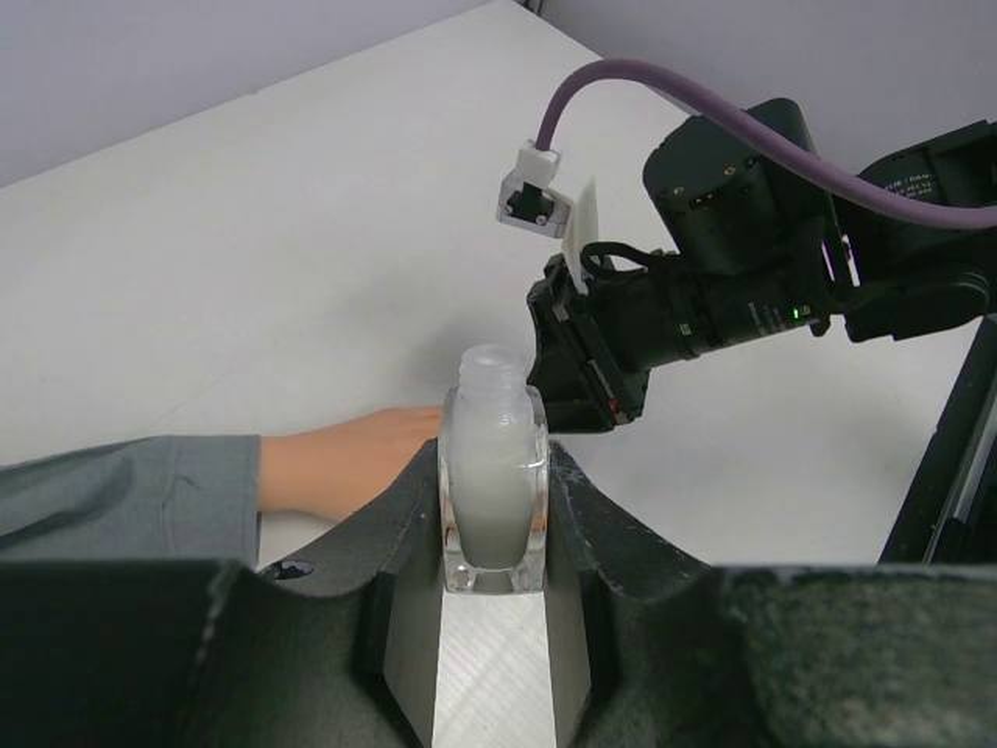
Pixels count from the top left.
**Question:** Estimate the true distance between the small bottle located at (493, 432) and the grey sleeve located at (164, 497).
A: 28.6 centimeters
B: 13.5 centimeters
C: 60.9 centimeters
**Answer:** A

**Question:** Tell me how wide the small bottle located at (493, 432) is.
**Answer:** 2.1 centimeters

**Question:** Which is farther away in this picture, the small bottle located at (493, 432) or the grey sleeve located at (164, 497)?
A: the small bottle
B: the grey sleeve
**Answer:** B

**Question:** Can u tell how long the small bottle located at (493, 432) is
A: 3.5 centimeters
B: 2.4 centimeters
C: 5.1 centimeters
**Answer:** C

